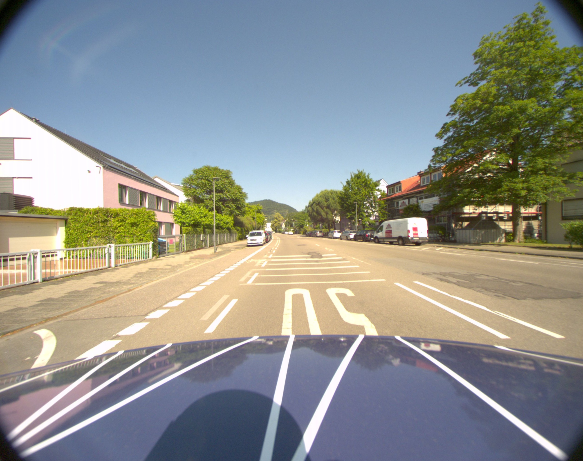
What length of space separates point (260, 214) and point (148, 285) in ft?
140

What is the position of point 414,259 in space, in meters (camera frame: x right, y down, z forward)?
(6.29, 1.38, 10.57)

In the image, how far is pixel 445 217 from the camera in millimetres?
26122

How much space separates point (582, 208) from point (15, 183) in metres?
41.8

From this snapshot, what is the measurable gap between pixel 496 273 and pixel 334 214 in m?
39.6

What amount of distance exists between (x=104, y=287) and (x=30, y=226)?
8134 millimetres

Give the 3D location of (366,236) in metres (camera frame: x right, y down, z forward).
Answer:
(8.80, 0.45, 24.56)

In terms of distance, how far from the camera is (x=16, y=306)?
16.4 feet

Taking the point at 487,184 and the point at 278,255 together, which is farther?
the point at 487,184

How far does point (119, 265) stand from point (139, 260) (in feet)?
4.69

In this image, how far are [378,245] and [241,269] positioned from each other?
1472cm

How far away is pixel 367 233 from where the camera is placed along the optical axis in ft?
80.9

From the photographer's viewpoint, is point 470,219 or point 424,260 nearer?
point 424,260

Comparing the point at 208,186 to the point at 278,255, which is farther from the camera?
the point at 208,186

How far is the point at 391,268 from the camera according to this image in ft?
26.9

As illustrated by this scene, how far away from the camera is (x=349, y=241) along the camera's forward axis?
1041 inches

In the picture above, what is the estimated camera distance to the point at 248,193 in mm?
32759

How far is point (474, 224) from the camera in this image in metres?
25.3

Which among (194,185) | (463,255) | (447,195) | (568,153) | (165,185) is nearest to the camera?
(463,255)

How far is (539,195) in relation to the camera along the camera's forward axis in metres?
14.0

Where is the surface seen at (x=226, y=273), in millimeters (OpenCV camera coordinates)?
(-2714, 1676, 8444)

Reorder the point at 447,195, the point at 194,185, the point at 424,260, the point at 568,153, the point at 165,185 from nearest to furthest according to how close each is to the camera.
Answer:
the point at 424,260, the point at 568,153, the point at 447,195, the point at 194,185, the point at 165,185

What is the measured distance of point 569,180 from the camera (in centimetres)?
1383
